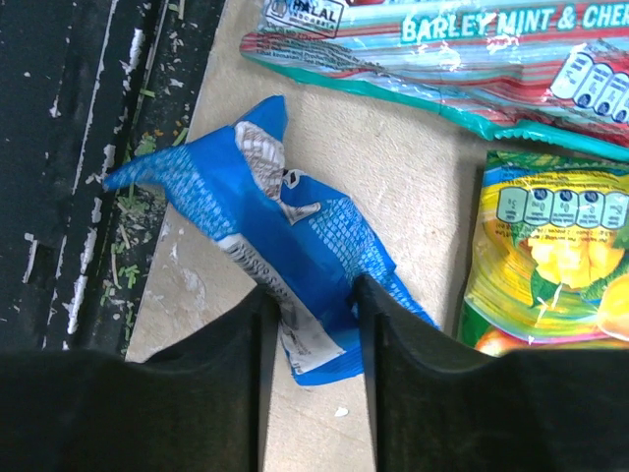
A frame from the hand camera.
Operator: Which one's nearer, the crumpled small blue-white packet located at (295, 226) or the yellow-green packet located at (550, 256)? Reply in plain English.
Robot: The crumpled small blue-white packet, it seems.
Operator: Is the spot at (543, 321) more than 0.057 metres from where the picture was taken?
Robot: Yep.
Operator: quick check: the teal-and-red packet located at (471, 59) or the spot at (455, 232) closer to cam? Reply in plain English.
Robot: Closer: the teal-and-red packet located at (471, 59)
Operator: Now find how far the spot at (289, 36) is from the crumpled small blue-white packet located at (295, 226). (Unit: meters) Reply in plain English.
Robot: About 0.053 metres.
Operator: What's the spatial distance between the teal-and-red packet located at (471, 59) and the spot at (25, 154), in meters? Reply in plain English.
Robot: About 0.145 metres, straight-line.
Operator: What's the z-distance of the spot at (585, 57) from the camera, in meters? Reply in plain English.
Robot: Roughly 0.109 metres from the viewpoint.
Operator: Tell me the distance between the camera and the spot at (31, 312). (Unit: meters) Reply in plain English.
Robot: The depth is 0.147 metres.
